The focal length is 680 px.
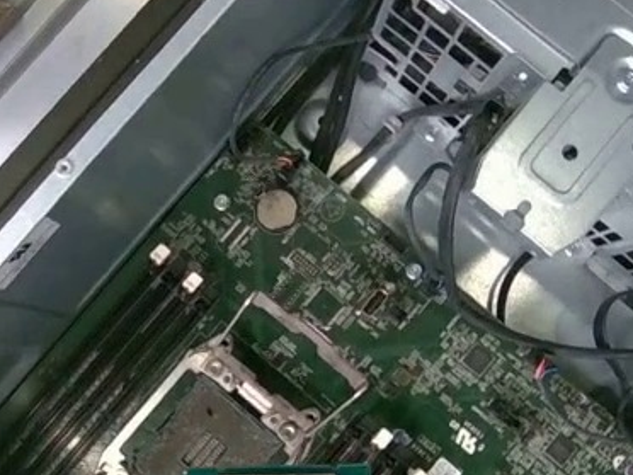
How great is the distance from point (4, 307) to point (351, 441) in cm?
17.2

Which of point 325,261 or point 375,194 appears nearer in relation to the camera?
point 325,261

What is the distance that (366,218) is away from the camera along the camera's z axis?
34.3cm

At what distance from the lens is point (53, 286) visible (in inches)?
10.54

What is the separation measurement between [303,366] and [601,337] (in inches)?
5.56

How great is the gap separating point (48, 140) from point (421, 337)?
211 millimetres

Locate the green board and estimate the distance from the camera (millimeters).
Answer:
[467,395], 333 millimeters

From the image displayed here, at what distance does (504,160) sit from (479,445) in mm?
144

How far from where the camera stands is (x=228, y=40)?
232 mm

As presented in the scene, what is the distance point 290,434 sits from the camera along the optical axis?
31.5cm

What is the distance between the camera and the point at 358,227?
342 mm

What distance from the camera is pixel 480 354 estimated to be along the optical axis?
33.7cm

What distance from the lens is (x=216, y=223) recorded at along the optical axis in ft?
1.102

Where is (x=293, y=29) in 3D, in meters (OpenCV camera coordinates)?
(-0.011, -0.091, 0.308)

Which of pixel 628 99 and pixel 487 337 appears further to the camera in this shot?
pixel 487 337

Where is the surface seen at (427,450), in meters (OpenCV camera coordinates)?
(0.054, 0.103, 0.327)

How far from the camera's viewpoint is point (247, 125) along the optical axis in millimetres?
342

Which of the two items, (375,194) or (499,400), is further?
(375,194)
